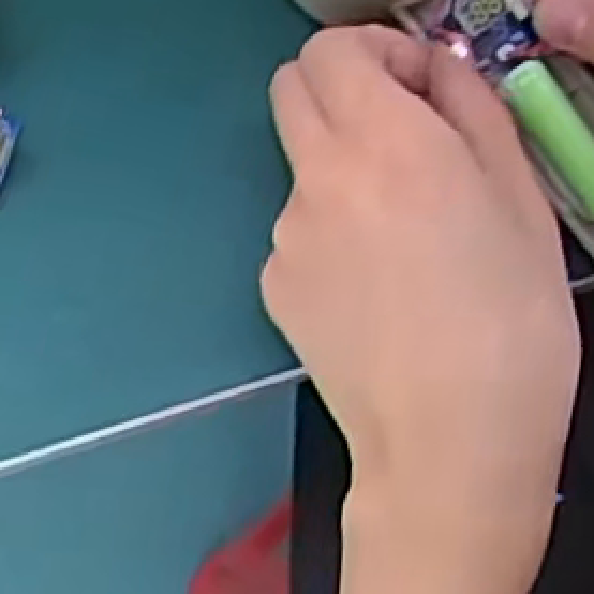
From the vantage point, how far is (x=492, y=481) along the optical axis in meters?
0.303

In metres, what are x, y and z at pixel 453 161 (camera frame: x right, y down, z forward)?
(0.039, -0.034, 0.319)

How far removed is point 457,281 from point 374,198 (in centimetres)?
2.9

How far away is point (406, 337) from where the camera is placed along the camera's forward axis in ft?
0.985

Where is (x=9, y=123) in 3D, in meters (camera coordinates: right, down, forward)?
(-0.087, -0.053, 0.378)

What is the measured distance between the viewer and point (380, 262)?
0.308 metres

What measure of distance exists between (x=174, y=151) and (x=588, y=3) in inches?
5.05

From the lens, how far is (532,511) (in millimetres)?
305

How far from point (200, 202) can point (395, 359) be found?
0.109 metres

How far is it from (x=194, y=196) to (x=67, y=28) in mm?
68

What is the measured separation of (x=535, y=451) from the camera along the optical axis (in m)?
0.306

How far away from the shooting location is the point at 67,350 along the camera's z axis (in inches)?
14.48

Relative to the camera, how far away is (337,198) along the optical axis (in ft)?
1.044

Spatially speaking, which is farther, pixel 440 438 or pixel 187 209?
pixel 187 209

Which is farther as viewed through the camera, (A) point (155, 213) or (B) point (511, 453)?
(A) point (155, 213)

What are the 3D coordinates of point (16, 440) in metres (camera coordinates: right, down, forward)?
(-0.082, 0.042, 0.364)

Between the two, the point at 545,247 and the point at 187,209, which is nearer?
the point at 545,247

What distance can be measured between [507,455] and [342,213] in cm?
7.1

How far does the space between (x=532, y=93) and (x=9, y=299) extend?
163 mm

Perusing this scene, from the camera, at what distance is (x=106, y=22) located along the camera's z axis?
396 millimetres

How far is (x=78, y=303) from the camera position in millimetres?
372
